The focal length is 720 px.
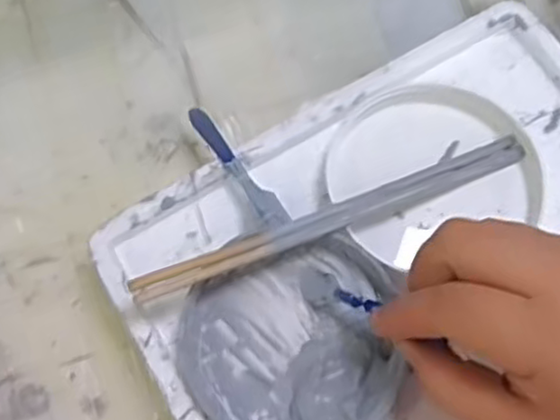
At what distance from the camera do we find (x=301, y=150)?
14.11 inches

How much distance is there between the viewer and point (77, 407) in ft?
1.13

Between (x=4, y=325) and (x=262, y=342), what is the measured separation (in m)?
0.13

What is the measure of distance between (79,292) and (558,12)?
0.30 m

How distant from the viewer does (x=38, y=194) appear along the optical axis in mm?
381

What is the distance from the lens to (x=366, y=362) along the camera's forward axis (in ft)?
1.04

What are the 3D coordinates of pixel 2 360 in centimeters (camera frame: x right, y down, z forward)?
(-13.7, 7.4, 35.1)

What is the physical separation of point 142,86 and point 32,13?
0.09 m

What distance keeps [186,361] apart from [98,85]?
170 mm

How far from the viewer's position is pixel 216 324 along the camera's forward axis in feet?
1.08

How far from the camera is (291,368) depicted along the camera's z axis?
32.3 centimetres

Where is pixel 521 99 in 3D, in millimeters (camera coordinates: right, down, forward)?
(123, -56, 373)

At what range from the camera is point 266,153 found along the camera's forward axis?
355 mm

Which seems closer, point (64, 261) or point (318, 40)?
point (64, 261)

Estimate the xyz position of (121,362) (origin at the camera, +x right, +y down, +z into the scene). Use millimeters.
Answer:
(-78, 76, 353)

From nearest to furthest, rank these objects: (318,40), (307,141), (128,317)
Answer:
(128,317), (307,141), (318,40)

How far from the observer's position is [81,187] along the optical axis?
0.38 meters

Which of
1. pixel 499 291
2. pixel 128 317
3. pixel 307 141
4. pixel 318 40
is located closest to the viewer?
pixel 499 291

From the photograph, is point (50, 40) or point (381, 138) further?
point (50, 40)

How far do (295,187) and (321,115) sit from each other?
0.126 feet

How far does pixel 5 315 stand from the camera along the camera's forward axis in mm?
358

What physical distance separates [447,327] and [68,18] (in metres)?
0.29
